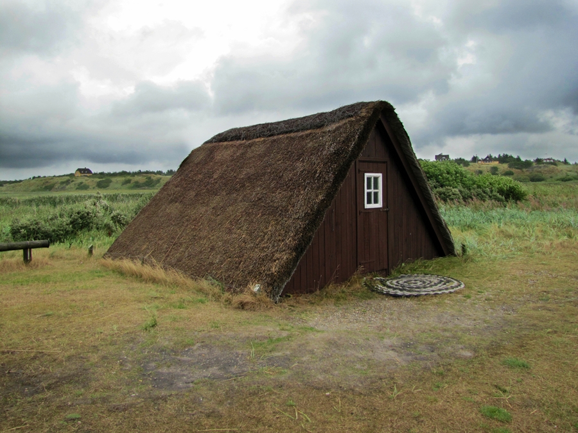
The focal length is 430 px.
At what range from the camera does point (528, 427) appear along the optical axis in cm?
336

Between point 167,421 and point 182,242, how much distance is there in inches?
260

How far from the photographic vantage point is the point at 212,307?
6828mm

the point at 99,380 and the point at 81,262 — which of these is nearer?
the point at 99,380

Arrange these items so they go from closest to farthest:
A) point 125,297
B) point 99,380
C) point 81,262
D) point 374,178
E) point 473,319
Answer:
point 99,380, point 473,319, point 125,297, point 374,178, point 81,262

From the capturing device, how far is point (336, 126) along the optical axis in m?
8.81

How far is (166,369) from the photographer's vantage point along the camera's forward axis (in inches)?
175

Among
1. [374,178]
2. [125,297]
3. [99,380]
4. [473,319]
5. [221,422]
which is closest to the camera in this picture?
[221,422]

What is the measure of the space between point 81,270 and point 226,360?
25.3ft

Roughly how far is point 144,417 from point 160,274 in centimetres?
573

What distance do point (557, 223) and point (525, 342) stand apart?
11.5 metres

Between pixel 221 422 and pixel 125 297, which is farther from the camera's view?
pixel 125 297

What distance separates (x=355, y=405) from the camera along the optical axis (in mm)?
3684

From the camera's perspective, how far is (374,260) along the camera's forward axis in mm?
9328

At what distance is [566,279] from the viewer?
8852 millimetres

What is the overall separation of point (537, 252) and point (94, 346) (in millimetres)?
11312

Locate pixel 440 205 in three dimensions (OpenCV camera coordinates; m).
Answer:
(7.10, -0.51, 19.89)

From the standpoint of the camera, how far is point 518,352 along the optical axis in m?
4.91

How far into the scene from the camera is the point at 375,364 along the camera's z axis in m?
4.54

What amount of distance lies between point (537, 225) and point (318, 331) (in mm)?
12168

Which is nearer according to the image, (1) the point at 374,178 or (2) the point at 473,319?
(2) the point at 473,319

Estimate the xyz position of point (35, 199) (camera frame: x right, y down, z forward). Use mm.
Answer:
(-17639, -1163, 29625)

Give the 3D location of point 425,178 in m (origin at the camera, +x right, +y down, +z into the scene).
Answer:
(3.18, -0.88, 9.92)
